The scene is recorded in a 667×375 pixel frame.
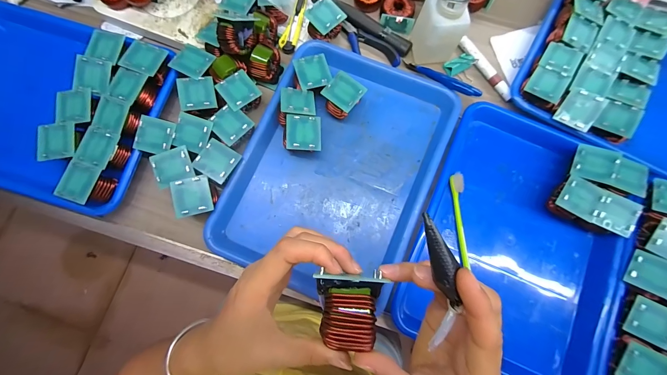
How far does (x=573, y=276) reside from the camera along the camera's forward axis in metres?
0.380

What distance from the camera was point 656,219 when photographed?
1.185 ft

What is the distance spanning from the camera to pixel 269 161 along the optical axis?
0.400 meters

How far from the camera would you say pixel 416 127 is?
40.5 centimetres

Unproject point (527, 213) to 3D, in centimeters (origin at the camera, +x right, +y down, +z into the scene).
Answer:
(27.1, 3.7, 39.3)

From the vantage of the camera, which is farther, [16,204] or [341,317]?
[16,204]

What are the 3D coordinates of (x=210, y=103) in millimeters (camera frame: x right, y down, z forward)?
(-164, -113, 376)

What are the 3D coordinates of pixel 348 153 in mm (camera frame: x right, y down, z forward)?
(22, -48, 403)

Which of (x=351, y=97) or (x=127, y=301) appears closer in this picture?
(x=351, y=97)

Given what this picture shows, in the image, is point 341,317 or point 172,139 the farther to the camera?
point 172,139

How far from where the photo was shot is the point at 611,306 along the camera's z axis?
13.73 inches

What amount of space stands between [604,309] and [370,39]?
1.582 ft

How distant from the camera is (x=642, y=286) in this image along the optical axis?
33.7cm

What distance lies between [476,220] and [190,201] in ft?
1.240

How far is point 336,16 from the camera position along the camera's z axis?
0.399 metres

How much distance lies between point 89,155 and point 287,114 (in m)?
0.252

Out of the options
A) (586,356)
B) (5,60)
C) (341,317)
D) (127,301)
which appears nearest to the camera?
(341,317)

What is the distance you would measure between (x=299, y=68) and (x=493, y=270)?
1.242ft

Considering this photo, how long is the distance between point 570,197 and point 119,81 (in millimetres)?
602

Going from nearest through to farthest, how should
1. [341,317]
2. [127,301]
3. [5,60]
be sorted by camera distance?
1. [341,317]
2. [5,60]
3. [127,301]

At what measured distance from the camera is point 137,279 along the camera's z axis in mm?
1089

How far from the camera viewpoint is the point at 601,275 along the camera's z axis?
361mm

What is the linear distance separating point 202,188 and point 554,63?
50.0 cm
